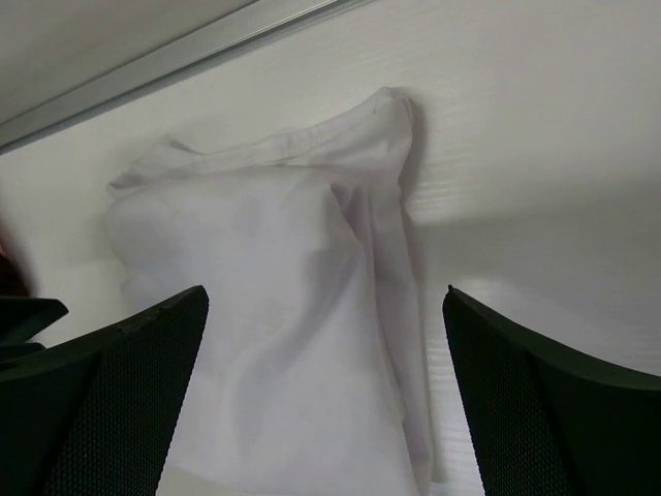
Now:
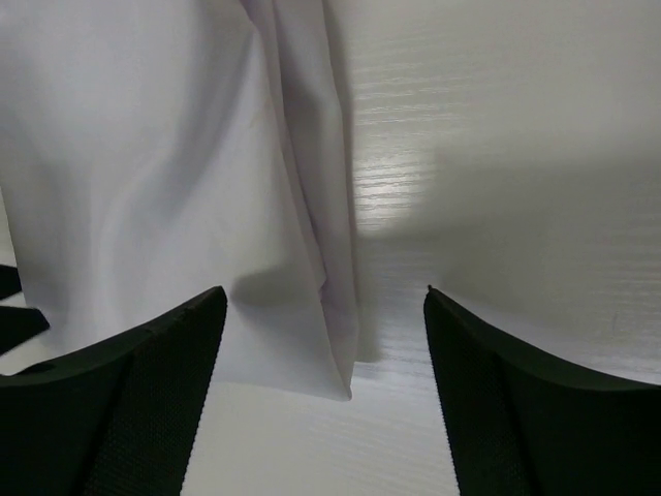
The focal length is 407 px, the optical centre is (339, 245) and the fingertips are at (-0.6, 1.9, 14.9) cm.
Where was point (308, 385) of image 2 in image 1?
out of view
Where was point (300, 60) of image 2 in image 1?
[388, 259]
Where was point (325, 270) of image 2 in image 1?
[405, 408]
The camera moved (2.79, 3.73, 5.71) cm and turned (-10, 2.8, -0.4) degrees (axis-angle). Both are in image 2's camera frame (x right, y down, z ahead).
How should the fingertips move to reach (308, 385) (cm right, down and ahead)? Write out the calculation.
Match in image 1: out of view, so can't triangulate
Depth by eye ≈ 17.3 cm
Right of the camera = (x − centre x) × depth / focal length = (308 − 339) × 17.3 / 407 = -1.3 cm
Down from the camera = (y − centre y) × depth / focal length = (385 − 245) × 17.3 / 407 = 6.0 cm
Offset = (right, down, depth) − fingertips = (-1.3, 6.0, 17.3) − (-0.6, 1.9, 14.9) = (-0.7, 4.1, 2.4) cm
Would closing now pinch that exact spot? no
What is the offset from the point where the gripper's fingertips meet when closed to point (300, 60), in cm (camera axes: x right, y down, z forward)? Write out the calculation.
Match in image 1: (388, 259)
Lens distortion: small
Corrected for the turn = (388, 259) rotated by (10, -2.8, 0.4) degrees = (368, 188)
Disparity in y = 188 − 60 = 128 px
Pixels from centre = 188 − 245 = -57 px
Depth = (focal length × move down − pixels from centre × move ahead) / disparity = (407 × 3.73 − (-57) × 5.71) / 128 = (1518.11 − (-325.47)) / 128 = 1843.58 / 128 = 14.4 cm
Right of the camera = (x − centre x) × depth / focal length = (300 − 339) × 14.4 / 407 = -1.4 cm
Down from the camera = (y − centre y) × depth / focal length = (60 − 245) × 14.4 / 407 = -6.5 cm
Offset = (right, down, depth) − fingertips = (-1.4, -6.5, 14.4) − (-0.6, 1.9, 14.9) = (-0.8, -8.4, -0.5) cm
Would closing now pinch that exact spot? no
